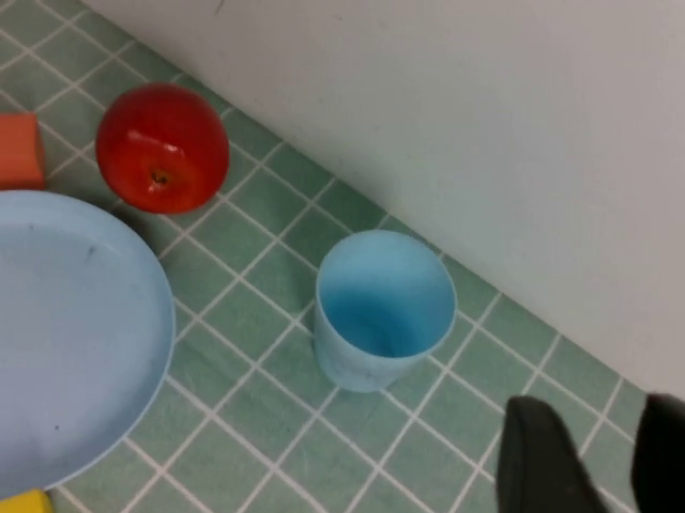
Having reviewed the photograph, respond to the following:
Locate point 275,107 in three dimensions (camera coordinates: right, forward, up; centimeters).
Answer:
(-4.5, 50.0, 12.2)

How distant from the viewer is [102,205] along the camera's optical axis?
0.467 meters

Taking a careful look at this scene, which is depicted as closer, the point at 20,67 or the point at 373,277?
the point at 373,277

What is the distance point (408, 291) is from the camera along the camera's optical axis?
0.413 m

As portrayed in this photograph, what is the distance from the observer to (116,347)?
41.0cm

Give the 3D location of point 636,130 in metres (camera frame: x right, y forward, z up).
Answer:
(0.150, 0.324, 0.067)

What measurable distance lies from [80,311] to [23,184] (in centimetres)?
10.2

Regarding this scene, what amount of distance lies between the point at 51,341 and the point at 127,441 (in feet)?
0.264

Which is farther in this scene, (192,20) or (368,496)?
(192,20)

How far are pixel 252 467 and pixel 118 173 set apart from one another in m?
0.204

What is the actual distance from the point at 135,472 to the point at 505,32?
0.317 metres

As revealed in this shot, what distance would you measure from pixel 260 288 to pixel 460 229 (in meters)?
0.148

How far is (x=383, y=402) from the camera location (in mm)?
430

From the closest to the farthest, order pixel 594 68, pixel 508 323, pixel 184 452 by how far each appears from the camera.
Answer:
pixel 594 68, pixel 184 452, pixel 508 323

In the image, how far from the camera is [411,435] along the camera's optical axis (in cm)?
42.1

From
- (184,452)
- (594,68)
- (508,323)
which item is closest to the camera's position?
(594,68)

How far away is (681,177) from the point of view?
12.85 inches

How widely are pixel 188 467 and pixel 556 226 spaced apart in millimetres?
266

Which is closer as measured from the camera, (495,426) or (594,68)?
(594,68)

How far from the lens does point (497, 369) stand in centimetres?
45.9

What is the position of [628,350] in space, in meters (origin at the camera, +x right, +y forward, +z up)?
(0.197, 0.435, -0.057)

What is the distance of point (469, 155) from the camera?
407 mm

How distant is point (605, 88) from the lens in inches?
12.56
